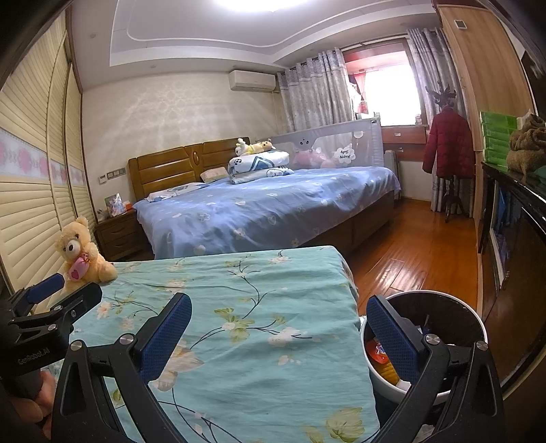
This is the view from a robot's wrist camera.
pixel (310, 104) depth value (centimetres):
266
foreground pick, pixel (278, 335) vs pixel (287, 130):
pixel (278, 335)
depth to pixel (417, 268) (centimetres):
109
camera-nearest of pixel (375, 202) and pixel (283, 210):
pixel (283, 210)
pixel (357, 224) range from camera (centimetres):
126
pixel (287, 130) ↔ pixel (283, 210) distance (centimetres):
285
